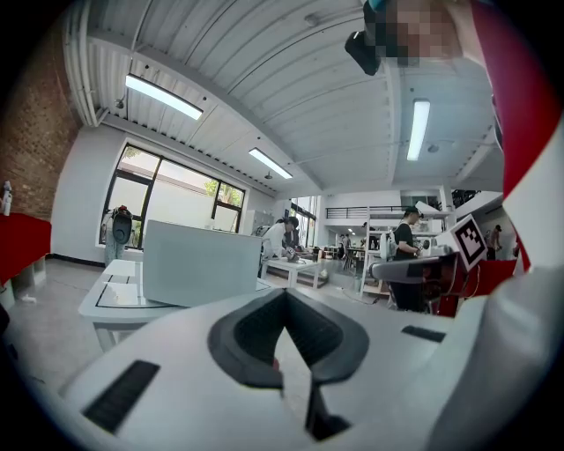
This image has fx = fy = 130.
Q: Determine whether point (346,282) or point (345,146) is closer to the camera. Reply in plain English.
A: Going with point (345,146).
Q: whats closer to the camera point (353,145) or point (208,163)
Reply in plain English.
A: Point (353,145) sits closer.
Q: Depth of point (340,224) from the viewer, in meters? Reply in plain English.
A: It's about 4.90 m away.
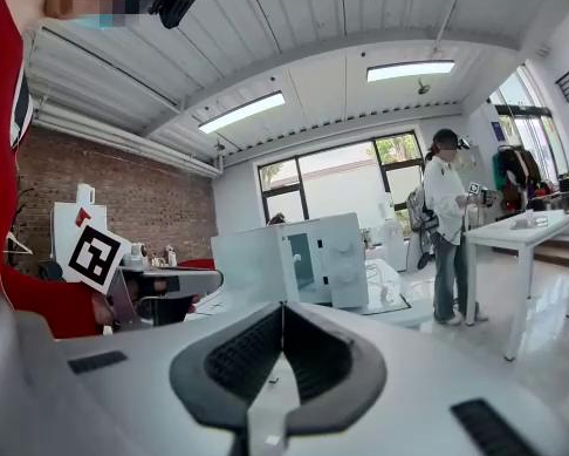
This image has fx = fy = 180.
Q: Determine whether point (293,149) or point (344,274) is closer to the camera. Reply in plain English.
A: Going with point (344,274).
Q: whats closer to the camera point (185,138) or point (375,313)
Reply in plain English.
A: Point (375,313) sits closer.
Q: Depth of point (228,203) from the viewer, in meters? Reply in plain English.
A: It's about 3.89 m away.
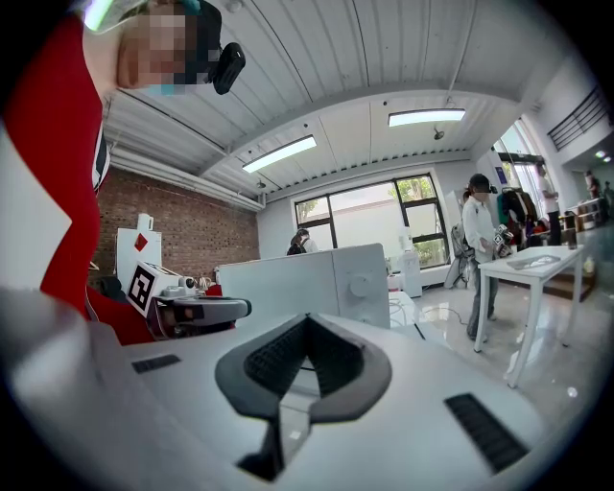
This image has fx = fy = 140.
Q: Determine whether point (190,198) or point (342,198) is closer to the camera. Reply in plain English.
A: Going with point (190,198).
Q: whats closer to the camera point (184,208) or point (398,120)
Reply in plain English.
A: Point (398,120) sits closer.
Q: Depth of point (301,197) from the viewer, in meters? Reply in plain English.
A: It's about 3.63 m away.
